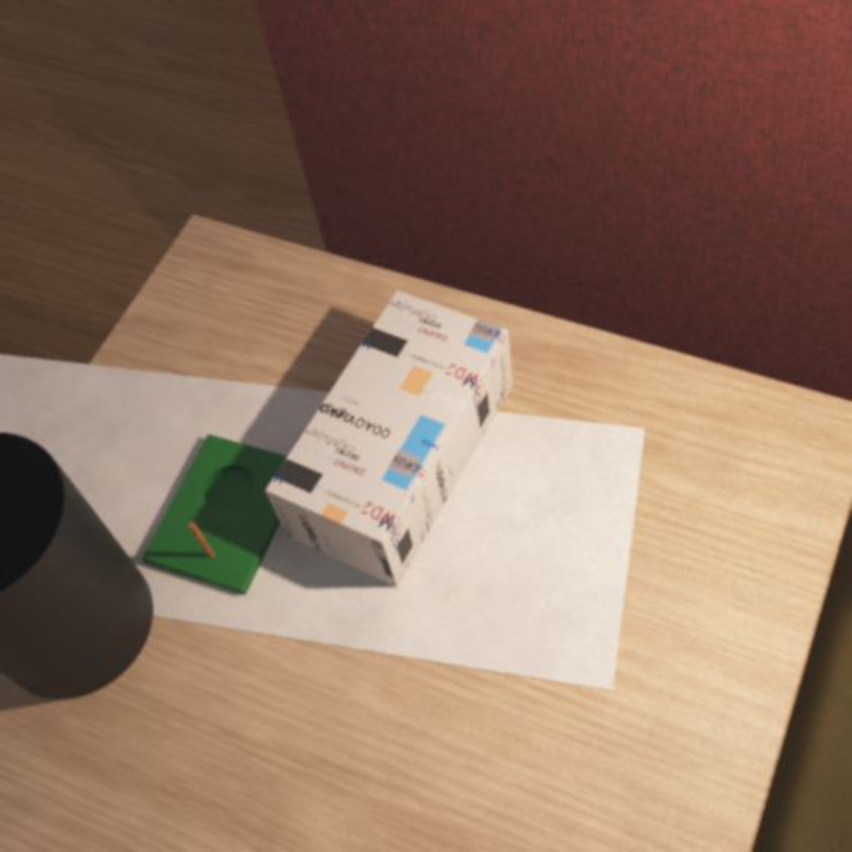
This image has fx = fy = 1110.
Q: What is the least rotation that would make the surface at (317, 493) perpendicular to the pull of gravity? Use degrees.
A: 0 degrees.
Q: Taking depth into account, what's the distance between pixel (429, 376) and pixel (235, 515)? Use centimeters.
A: 21.0 cm.
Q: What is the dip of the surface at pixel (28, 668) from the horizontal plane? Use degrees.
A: 89 degrees.
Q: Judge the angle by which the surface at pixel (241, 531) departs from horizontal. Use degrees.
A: 0 degrees.
